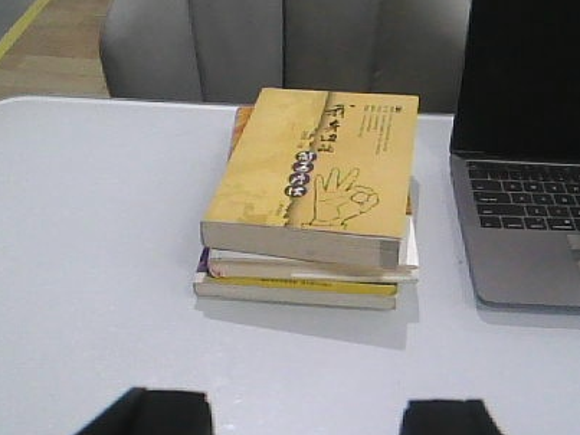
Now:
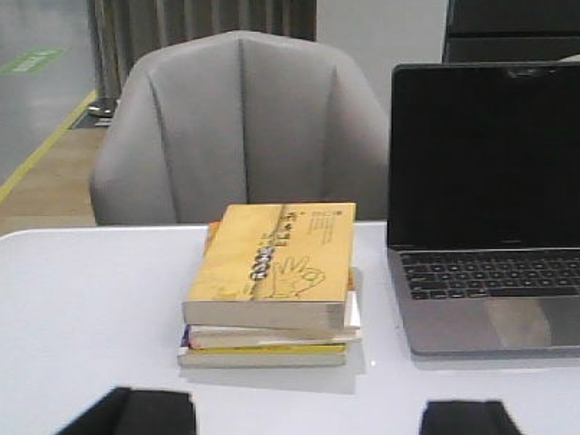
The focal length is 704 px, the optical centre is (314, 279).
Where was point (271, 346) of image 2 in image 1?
[306, 281]
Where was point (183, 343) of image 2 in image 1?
[200, 267]
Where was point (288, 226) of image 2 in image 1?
[334, 124]
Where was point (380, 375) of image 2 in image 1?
[436, 326]
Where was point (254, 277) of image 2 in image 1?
[290, 193]
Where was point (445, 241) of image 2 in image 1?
[523, 149]
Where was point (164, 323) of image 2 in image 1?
[180, 235]
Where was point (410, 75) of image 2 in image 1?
out of view
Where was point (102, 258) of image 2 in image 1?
[111, 142]
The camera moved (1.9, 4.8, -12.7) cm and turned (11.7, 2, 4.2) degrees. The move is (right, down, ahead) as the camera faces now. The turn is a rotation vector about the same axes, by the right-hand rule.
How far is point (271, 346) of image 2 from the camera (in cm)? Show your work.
Same point in image 1: (306, 281)
Lens distortion: small
Corrected for the turn = (306, 281) rotated by (-11.7, -2, -4.2) degrees = (286, 428)
Shift in y = 428 - 346 = 82 px
Pixels from centre = 428 - 279 = 149 px
Depth = (focal length · move down - pixels from centre · move ahead) / shift = (704 · 4.8 - 149 · (-12.7)) / 82 = (3379.2 - (-1892.3)) / 82 = 5271.5 / 82 = 64.3 cm
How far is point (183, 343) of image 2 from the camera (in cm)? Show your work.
Same point in image 1: (200, 267)
Lens distortion: small
Corrected for the turn = (200, 267) rotated by (-11.7, -2, -4.2) degrees = (177, 422)
Shift in y = 422 - 343 = 79 px
Pixels from centre = 422 - 279 = 143 px
Depth = (focal length · move down - pixels from centre · move ahead) / shift = (704 · 4.8 - 143 · (-12.7)) / 79 = (3379.2 - (-1816.1)) / 79 = 5195.3 / 79 = 65.8 cm
